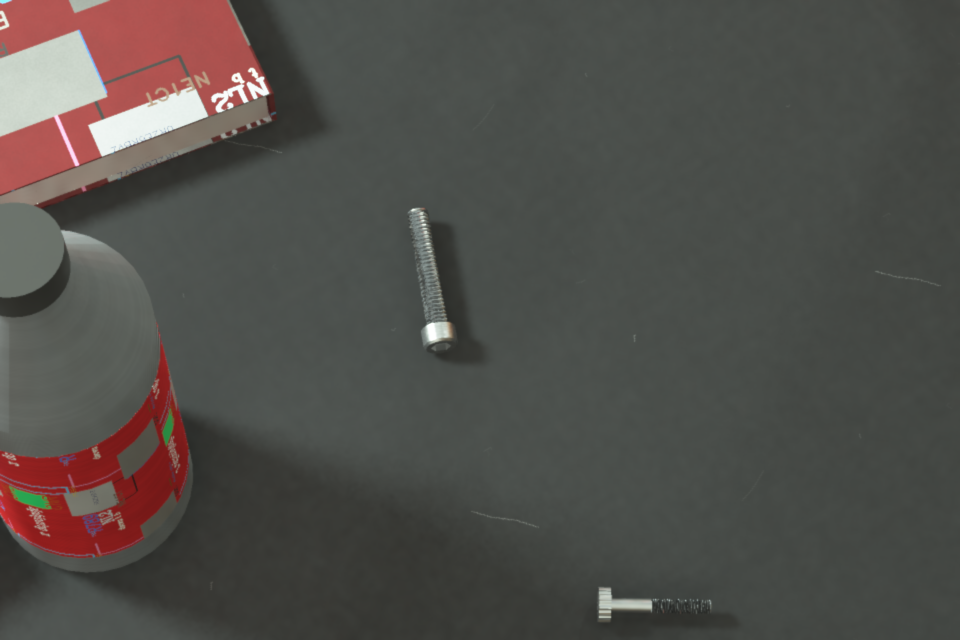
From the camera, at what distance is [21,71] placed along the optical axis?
0.87m

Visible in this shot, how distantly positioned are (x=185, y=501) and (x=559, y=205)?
0.583 feet

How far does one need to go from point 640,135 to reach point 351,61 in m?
0.11

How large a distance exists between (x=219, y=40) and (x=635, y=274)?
0.18m

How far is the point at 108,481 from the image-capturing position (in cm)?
74.2

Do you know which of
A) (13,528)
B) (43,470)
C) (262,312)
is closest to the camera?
(43,470)

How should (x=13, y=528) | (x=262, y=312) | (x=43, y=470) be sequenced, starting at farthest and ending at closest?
(x=262, y=312) → (x=13, y=528) → (x=43, y=470)

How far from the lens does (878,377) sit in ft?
2.77

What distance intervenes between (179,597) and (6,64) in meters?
0.21

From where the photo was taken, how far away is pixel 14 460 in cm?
71.7

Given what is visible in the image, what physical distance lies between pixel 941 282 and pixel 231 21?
280 mm

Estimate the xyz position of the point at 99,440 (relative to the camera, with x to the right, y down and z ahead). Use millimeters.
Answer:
(-115, 36, 713)

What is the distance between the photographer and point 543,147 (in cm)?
88.2

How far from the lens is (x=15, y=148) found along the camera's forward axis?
855 millimetres

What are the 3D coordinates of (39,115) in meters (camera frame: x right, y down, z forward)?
(-0.161, -0.075, 0.861)

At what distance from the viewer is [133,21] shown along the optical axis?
0.88 m

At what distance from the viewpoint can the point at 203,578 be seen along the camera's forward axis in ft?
2.65

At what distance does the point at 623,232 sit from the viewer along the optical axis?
867mm

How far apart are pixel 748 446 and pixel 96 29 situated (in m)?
0.29

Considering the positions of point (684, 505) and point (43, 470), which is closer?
point (43, 470)

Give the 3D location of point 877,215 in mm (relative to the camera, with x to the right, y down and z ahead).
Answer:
(147, -39, 872)

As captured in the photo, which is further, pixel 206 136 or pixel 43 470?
pixel 206 136

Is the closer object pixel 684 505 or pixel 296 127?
pixel 684 505
